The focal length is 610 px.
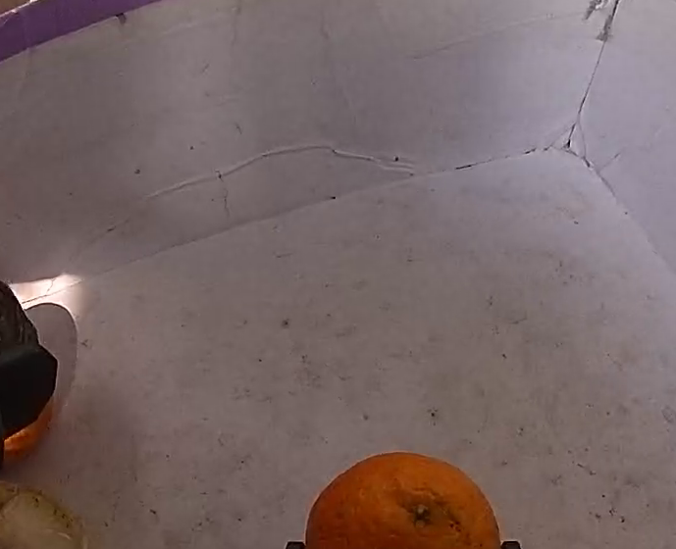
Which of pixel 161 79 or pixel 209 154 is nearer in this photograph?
pixel 161 79

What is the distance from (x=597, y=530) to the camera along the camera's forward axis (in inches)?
6.46

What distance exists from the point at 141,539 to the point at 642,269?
21.3cm

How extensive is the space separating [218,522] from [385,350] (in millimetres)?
81

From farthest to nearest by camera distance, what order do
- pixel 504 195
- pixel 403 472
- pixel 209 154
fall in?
pixel 504 195 > pixel 209 154 > pixel 403 472

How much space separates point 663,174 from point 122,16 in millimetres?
207

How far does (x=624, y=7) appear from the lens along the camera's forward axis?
20.4 cm

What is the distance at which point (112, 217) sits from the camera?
0.221 metres

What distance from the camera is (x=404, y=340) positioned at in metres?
0.210

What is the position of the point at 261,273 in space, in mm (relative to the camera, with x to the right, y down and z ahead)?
(-29, -1, 230)

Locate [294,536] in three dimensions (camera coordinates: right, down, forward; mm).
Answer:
(-14, 78, 169)

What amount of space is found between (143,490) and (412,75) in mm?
175

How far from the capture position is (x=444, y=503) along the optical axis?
0.098 m

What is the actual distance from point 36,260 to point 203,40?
105 millimetres

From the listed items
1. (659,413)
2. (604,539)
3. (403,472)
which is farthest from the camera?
(659,413)

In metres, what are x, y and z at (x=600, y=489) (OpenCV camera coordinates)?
(0.085, 0.067, 0.172)

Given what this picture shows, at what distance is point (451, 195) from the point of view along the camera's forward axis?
25.2cm

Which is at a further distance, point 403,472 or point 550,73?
point 550,73

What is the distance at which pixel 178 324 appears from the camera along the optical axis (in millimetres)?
218

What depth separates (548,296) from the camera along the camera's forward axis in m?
0.220

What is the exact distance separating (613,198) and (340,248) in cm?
12.4

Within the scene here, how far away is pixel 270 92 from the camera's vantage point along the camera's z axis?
0.210m

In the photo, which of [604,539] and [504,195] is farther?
[504,195]
